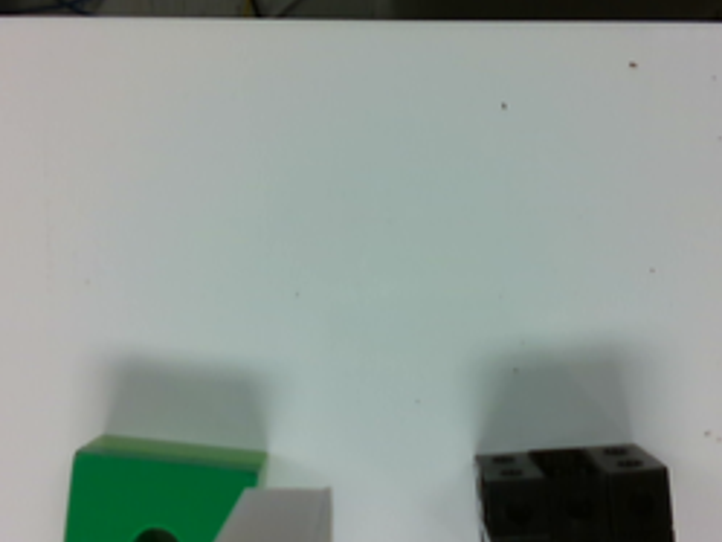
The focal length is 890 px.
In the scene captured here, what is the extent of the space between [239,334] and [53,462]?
8.0 centimetres

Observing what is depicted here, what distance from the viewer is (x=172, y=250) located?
31.7 centimetres

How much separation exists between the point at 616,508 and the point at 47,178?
22.2 centimetres

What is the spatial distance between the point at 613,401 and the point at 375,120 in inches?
5.10

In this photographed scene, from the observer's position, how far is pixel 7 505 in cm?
31.9

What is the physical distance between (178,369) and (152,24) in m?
0.122

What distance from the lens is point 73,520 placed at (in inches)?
11.39

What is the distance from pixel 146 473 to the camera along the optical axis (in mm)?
288

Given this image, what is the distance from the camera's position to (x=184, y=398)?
0.316m

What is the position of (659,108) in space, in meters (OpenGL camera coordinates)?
(0.104, 0.057, -0.312)

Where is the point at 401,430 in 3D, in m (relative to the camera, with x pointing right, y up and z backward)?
(0.014, -0.056, -0.313)

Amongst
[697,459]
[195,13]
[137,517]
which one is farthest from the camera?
[195,13]

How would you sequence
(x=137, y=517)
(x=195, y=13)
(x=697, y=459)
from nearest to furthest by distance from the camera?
(x=137, y=517)
(x=697, y=459)
(x=195, y=13)

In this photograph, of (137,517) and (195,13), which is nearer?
(137,517)

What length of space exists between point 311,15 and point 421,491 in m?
1.016

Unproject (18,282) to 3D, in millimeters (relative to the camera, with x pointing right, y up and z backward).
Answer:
(-121, -4, -319)

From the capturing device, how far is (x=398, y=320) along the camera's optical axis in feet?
1.030

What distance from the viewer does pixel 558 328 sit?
12.28 inches

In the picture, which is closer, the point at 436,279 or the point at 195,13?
the point at 436,279

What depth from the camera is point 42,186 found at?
0.319 metres

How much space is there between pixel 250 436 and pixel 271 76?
128 mm

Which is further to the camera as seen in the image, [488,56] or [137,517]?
[488,56]

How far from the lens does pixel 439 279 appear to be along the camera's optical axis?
0.314 metres
